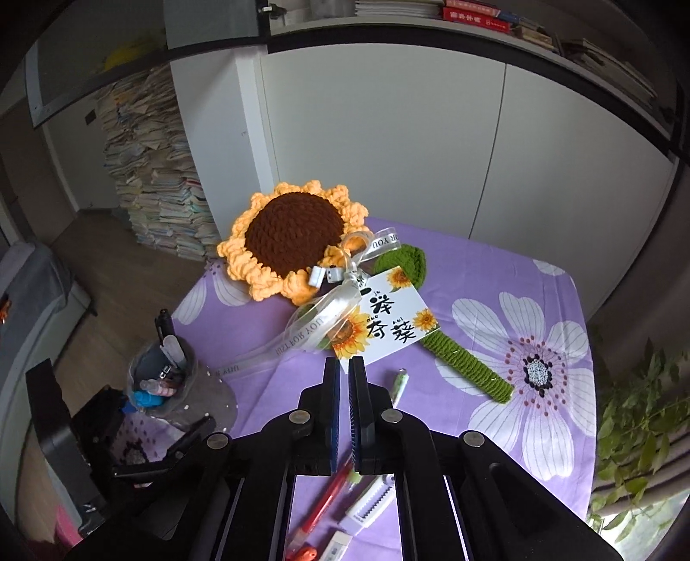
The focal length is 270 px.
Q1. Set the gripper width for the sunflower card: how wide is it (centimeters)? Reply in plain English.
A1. It's about 10.6 cm across.

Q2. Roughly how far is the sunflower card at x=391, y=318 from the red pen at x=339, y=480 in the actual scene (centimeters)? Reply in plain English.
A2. Estimated: 16.8 cm.

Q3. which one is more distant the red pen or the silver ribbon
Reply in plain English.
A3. Probably the silver ribbon.

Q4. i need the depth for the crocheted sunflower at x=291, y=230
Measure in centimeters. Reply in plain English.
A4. That's 30.4 cm.

